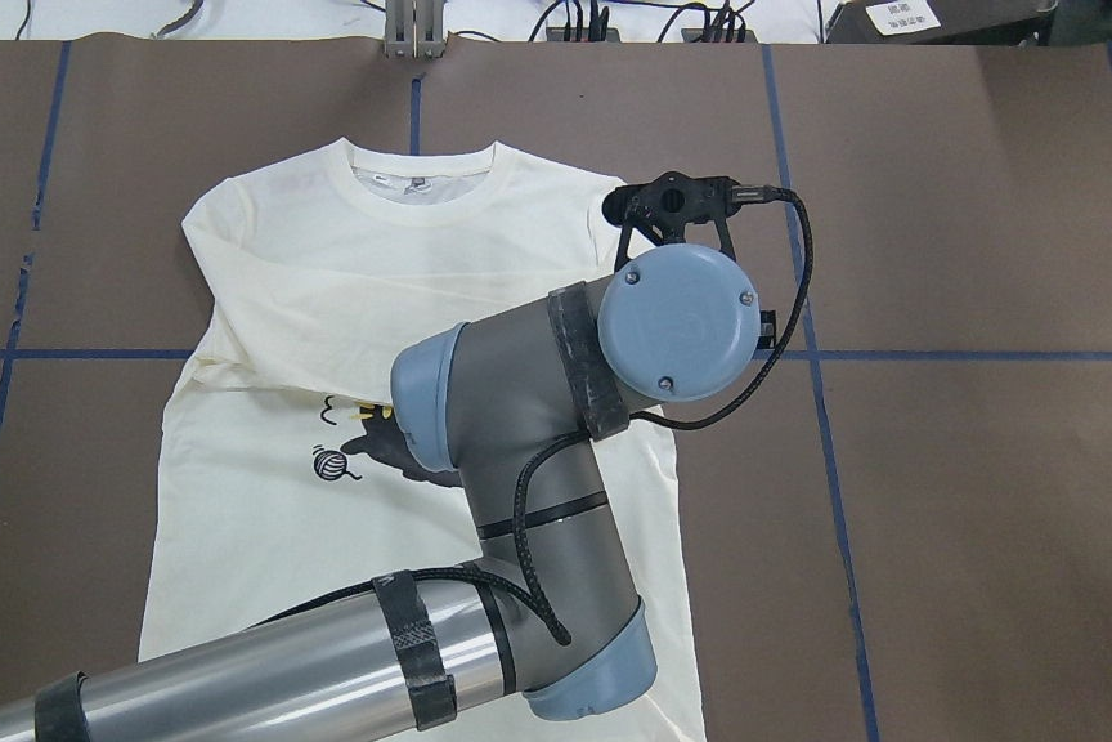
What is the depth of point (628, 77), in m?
1.03
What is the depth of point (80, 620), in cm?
79.9
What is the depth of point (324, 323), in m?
0.90
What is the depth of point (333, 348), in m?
0.89
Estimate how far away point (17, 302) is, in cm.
91.7
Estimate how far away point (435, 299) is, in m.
0.91
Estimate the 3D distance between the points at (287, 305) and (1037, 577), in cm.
75.1
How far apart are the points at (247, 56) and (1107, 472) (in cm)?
99.5
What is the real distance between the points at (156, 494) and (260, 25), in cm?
69.8
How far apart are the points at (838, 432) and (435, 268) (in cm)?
43.1
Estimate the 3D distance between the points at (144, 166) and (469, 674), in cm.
75.4
